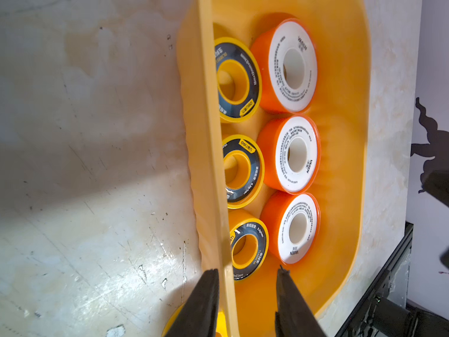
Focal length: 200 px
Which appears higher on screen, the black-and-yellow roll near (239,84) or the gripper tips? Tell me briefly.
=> The black-and-yellow roll near (239,84) is higher in the photo.
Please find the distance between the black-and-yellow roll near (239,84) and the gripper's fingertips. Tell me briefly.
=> The gap from the gripper tips to the black-and-yellow roll near (239,84) is around 124 mm.
